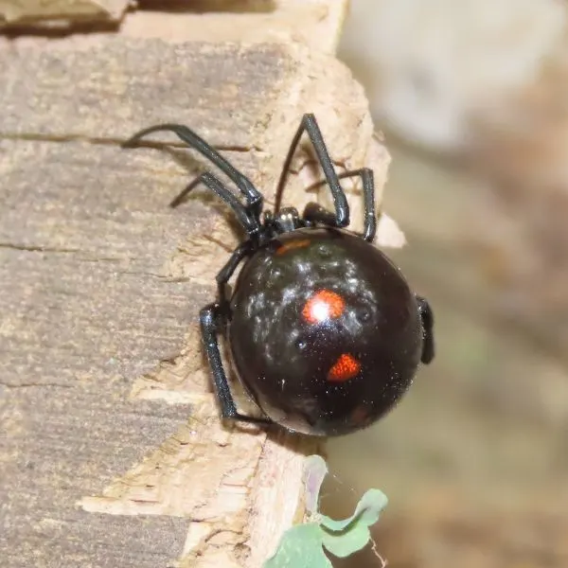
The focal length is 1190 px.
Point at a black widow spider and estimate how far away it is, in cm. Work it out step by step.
Location: (308, 305)
Edge pixels: (183, 126), (362, 427)
Size in the image = √((362 - 183)² + (427 - 126)²) = 350 px
True size ≈ 2.0 cm
Distance from the camera = focal length × true size / size in the image = 1190 × 2.0 / 350 = 6.8 cm
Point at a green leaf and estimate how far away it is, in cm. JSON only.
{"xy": [353, 525], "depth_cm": 6.7}
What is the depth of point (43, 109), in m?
0.075
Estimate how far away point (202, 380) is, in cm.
7.0
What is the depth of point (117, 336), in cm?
6.9
